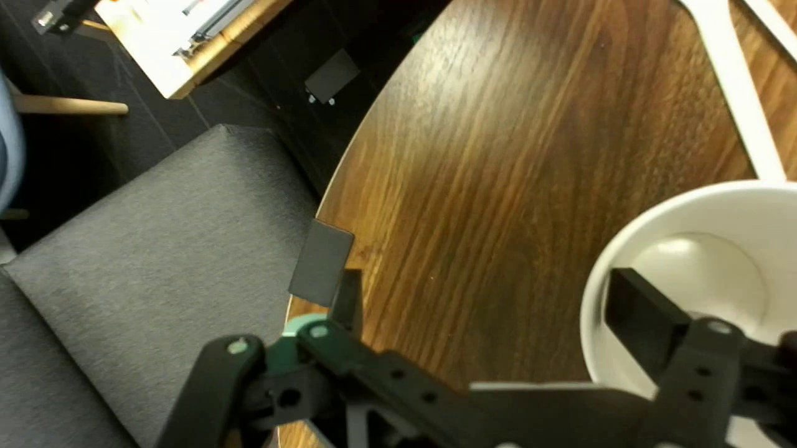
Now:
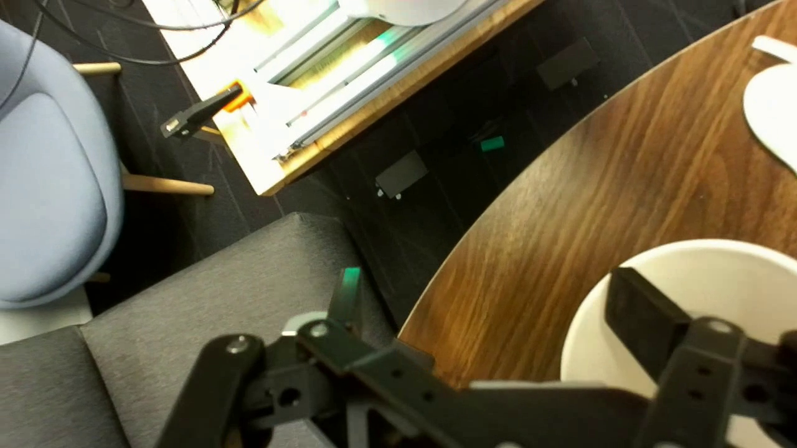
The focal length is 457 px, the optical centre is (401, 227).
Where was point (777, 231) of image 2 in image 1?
[671, 74]
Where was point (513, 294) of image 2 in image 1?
[425, 162]
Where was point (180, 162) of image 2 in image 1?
[82, 79]
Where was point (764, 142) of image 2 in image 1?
out of view
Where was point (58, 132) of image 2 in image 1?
out of view
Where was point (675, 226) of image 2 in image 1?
[578, 77]
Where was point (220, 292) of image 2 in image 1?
[151, 214]
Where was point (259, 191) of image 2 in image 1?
[167, 95]
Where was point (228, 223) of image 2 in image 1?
[150, 144]
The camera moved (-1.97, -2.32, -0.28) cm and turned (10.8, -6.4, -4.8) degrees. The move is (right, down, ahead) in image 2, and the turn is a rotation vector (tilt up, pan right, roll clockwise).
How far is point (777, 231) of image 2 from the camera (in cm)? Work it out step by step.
In image 1: (671, 74)
Lens distortion: small
With the camera's turn undone = (671, 74) rotated by (-10.8, 6.4, 4.8) degrees = (741, 183)
Shift in y = 183 − 231 = -48 px
Pixels from centre = 183 − 227 = -44 px
Depth = (focal length × move down − pixels from centre × move ahead) ÷ shift = (457 × (-2.32) − (-44) × (-0.28)) ÷ (-48) = (-1060.24 − 12.32) ÷ (-48) = -1072.56 ÷ (-48) = 22.3 cm
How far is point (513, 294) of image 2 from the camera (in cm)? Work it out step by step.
In image 1: (425, 162)
Lens distortion: small
With the camera's turn undone = (425, 162) rotated by (-10.8, 6.4, 4.8) degrees = (478, 253)
Shift in y = 253 − 294 = -41 px
Pixels from centre = 253 − 227 = 26 px
Depth = (focal length × move down − pixels from centre × move ahead) ÷ shift = (457 × (-2.32) − 26 × (-0.28)) ÷ (-41) = (-1060.24 − (-7.28)) ÷ (-41) = -1052.96 ÷ (-41) = 25.7 cm
